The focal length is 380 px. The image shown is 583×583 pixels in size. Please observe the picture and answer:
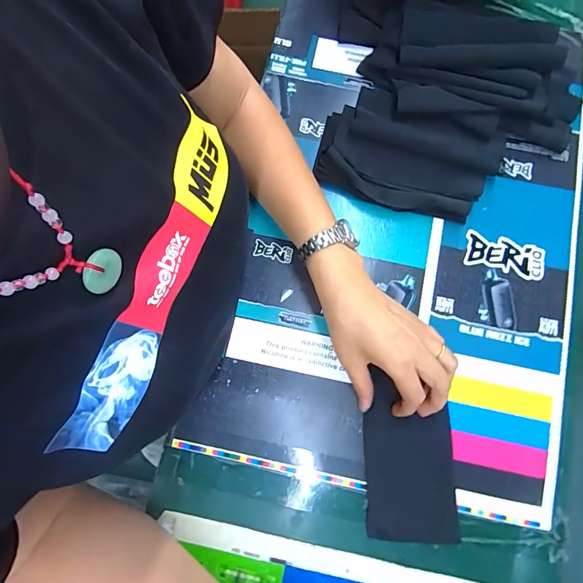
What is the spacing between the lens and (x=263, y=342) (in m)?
0.395

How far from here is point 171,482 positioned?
38.0 cm

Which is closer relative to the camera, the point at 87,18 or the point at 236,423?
the point at 87,18

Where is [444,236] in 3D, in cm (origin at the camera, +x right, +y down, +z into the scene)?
(16.7, -6.0, 40.9)

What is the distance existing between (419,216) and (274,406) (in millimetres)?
256

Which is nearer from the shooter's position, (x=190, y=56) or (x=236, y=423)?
(x=190, y=56)

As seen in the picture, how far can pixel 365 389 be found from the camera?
364mm

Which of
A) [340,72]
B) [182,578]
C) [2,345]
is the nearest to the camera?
[2,345]

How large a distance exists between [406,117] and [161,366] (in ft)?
1.138

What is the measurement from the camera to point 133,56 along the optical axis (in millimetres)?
188

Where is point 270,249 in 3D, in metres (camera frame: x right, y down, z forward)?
(-0.022, -0.046, 0.413)

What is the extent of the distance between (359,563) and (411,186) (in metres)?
0.376

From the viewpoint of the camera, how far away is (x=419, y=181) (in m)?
0.399

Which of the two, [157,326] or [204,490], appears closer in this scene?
[157,326]

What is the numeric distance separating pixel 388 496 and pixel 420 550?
0.178 feet

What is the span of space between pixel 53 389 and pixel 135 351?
46 mm

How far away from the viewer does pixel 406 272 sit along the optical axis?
1.327 feet

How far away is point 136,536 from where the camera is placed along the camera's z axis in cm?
34.1

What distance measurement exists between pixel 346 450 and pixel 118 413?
0.239 metres

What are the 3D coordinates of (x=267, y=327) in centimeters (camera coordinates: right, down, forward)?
(-2.4, 3.7, 39.8)

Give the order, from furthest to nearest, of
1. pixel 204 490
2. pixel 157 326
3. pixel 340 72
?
pixel 340 72 > pixel 204 490 > pixel 157 326

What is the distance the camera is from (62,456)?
8.12 inches

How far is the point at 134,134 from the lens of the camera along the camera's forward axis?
192 millimetres
